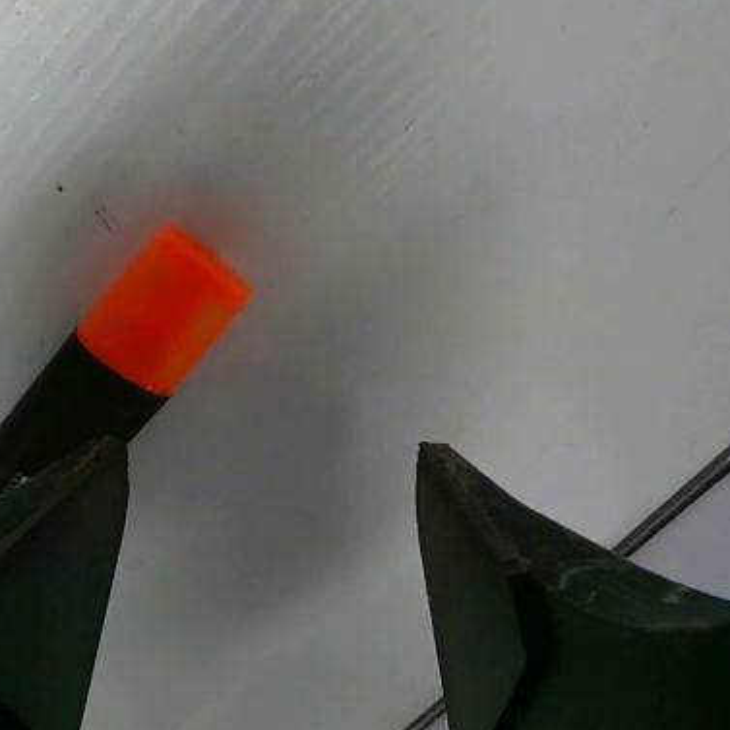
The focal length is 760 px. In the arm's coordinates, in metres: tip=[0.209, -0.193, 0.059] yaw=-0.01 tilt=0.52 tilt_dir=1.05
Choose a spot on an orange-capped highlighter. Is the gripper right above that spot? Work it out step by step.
Orange-capped highlighter: pixel (161, 308)
Going straight down, the gripper lands at: (222, 358)
Offset right in the picture ~ -0.015 m
Offset up in the picture ~ 0.021 m
Picture right, in the arm's axes = (cos(yaw), sin(yaw)) = (cos(-0.01), sin(-0.01)) = (1.000, -0.010)
Picture up, in the arm's axes = (-sin(yaw), cos(yaw)) = (0.010, 1.000)
Move = offset right * picture right + offset up * picture up = -0.015 * (1.000, -0.010) + 0.021 * (0.010, 1.000) = (-0.015, 0.021) m
Target = tip + move = (0.209, -0.193) + (-0.015, 0.021) = (0.194, -0.172) m
Length of the move = sqrt((-0.015)**2 + 0.021**2) = 0.026 m
Lined up (within 0.02 m)? 0.026 >= 0.02, so no
